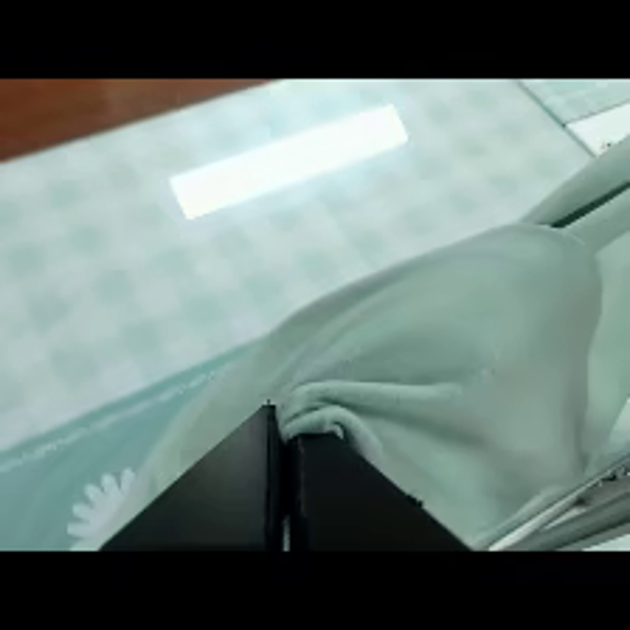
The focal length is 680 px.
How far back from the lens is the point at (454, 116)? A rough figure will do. 98 cm
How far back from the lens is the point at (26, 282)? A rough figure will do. 76 cm
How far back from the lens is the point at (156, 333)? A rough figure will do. 75 cm
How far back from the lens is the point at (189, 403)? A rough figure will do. 71 cm
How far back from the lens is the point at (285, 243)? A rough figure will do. 83 cm
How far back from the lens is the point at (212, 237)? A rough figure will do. 82 cm
